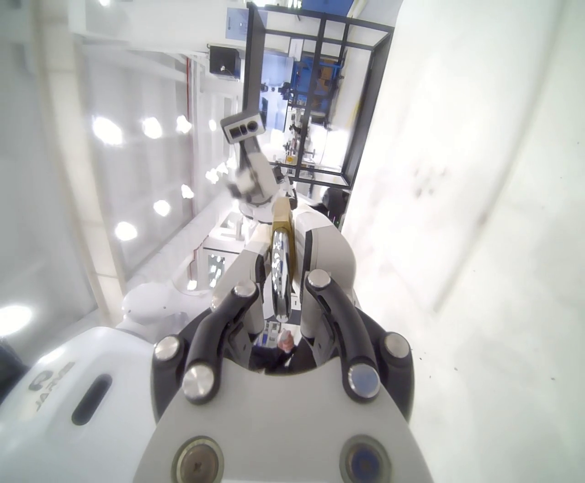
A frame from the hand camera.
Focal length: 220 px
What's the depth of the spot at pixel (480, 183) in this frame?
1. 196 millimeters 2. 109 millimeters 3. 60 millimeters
1
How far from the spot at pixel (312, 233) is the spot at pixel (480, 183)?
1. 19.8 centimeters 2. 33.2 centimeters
1
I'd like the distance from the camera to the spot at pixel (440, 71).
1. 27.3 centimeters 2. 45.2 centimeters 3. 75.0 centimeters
1
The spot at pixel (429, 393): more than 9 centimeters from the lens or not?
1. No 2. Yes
2
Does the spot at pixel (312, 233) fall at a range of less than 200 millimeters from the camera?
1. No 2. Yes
2
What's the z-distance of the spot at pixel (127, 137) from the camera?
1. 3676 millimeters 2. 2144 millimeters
1
